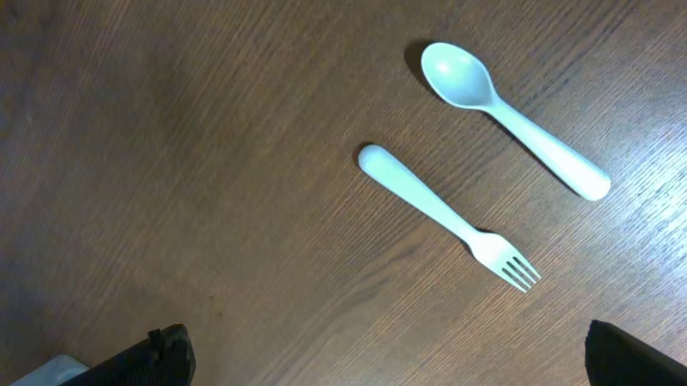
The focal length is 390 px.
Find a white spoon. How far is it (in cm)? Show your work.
Pixel: (455, 72)
Edges: (427, 49), (596, 200)
Apparent size = √((596 − 427)² + (200 − 49)²) = 227 px
Physical size ≈ 15.8 cm
Depth = focal length × physical size ÷ apparent size = 390 × 15.8 ÷ 227 = 27.1 cm
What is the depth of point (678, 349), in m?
0.304
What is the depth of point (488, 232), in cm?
29.4
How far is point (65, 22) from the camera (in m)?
0.283
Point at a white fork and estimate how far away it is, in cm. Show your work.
Pixel: (492, 249)
Edges: (360, 151), (534, 282)
Apparent size = √((534 − 360)² + (282 − 151)²) = 218 px
Physical size ≈ 16.7 cm
Depth = focal length × physical size ÷ apparent size = 390 × 16.7 ÷ 218 = 29.9 cm
